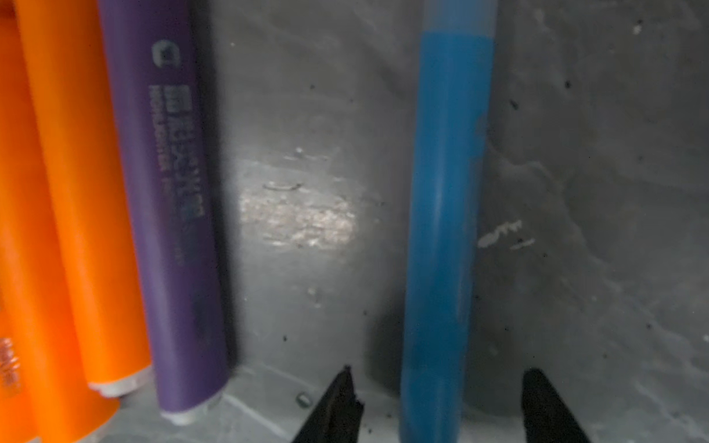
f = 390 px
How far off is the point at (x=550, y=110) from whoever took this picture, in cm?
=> 7.8 cm.
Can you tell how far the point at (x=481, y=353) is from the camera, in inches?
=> 4.0 in.
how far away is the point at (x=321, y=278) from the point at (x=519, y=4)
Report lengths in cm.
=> 7.7 cm.
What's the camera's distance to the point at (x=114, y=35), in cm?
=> 8.1 cm.
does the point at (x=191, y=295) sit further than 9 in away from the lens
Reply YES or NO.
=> NO.
